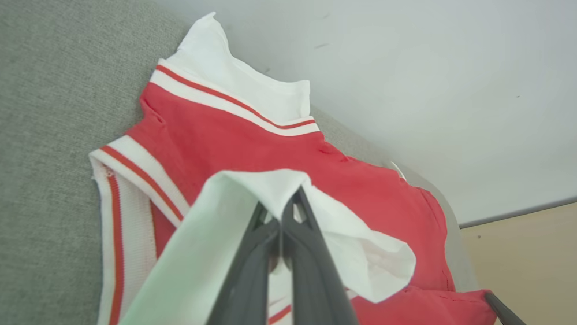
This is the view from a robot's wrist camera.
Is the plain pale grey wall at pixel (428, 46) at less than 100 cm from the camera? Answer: yes
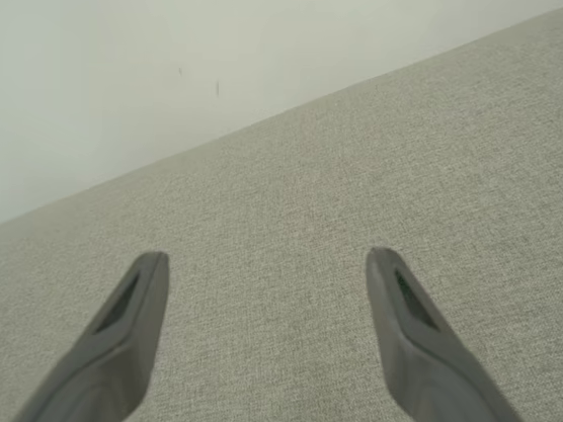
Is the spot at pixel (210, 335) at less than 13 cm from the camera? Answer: no
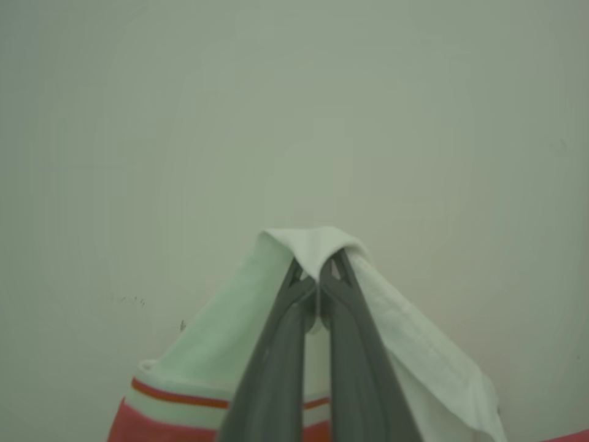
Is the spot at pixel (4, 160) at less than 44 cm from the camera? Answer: yes
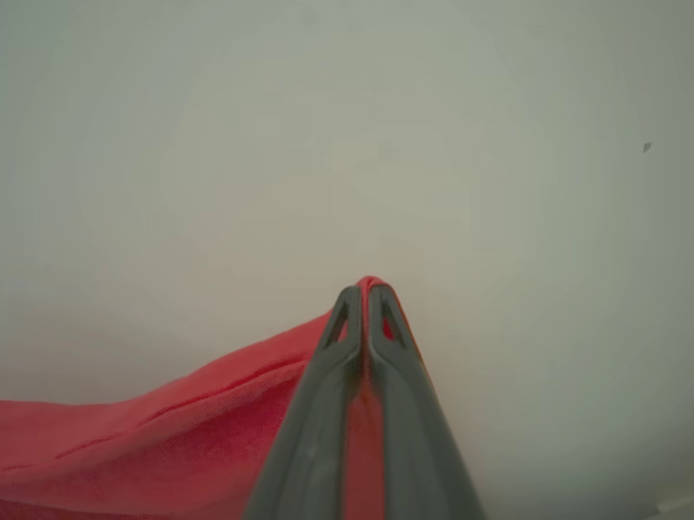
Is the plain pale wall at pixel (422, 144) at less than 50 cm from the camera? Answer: yes
